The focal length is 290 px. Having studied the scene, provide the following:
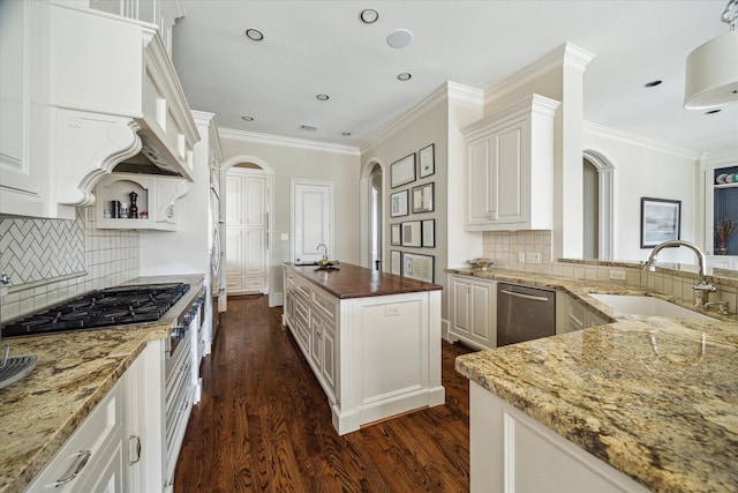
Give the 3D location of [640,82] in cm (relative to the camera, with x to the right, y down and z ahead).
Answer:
(304, -183, 326)

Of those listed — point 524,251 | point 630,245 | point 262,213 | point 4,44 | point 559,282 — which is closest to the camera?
point 4,44

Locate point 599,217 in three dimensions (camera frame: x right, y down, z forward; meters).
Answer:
(3.59, -0.45, 4.54)

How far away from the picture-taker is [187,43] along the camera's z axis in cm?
257

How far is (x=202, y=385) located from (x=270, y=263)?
2.72 meters

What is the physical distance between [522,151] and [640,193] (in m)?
3.74

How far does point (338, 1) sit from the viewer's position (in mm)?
2123

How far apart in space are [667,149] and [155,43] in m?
7.50

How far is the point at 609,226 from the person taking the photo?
14.4 ft

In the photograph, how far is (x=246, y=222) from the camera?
6.30m

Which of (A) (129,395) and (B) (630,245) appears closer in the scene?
(A) (129,395)

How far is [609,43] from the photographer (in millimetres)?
2580

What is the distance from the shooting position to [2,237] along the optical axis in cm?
111

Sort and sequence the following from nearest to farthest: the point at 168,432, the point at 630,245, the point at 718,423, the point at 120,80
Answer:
the point at 718,423 < the point at 120,80 < the point at 168,432 < the point at 630,245

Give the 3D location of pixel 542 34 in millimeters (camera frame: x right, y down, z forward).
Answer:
(1472, -1800, 2473)

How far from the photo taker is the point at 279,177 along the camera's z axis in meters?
5.01

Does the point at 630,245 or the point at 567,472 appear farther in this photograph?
the point at 630,245

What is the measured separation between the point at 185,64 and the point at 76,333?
2878mm

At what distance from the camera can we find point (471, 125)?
10.6 ft

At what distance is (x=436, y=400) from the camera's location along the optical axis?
2078 mm

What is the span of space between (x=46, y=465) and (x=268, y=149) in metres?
4.97

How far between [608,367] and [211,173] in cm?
342

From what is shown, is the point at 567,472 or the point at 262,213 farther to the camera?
the point at 262,213
